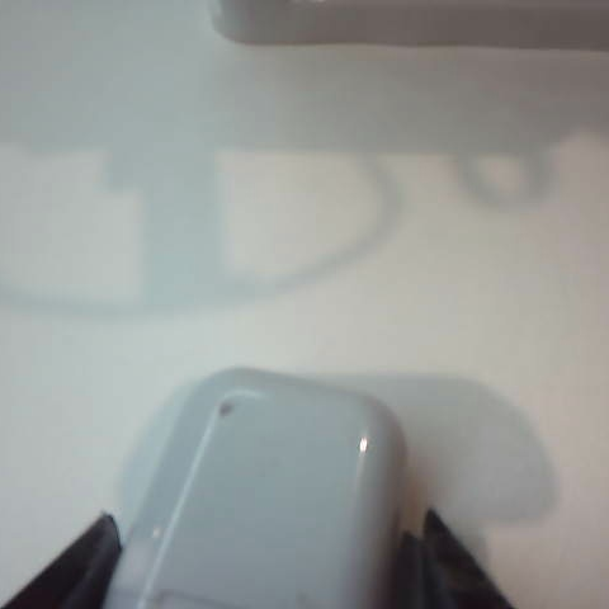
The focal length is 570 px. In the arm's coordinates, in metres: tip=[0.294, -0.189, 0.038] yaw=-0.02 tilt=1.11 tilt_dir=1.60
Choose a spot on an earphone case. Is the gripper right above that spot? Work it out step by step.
Earphone case: at (272, 490)
Where the gripper would land: (270, 537)
Offset right in the picture ≈ 0.001 m
Offset up in the picture ≈ 0.006 m
Picture right, in the arm's axes = (cos(yaw), sin(yaw)) = (cos(-0.02), sin(-0.02)) = (1.000, -0.020)
Picture up, in the arm's axes = (-sin(yaw), cos(yaw)) = (0.020, 1.000)
Move = offset right × picture right + offset up × picture up = 0.001 × (1.000, -0.020) + 0.006 × (0.020, 1.000) = (0.001, 0.006) m
New position = tip + move = (0.294, -0.189) + (0.001, 0.006) = (0.295, -0.183) m
Length of the move = √(0.001² + 0.006²) = 0.006 m
Lined up (within 0.02 m)? 0.006 < 0.02, so yes
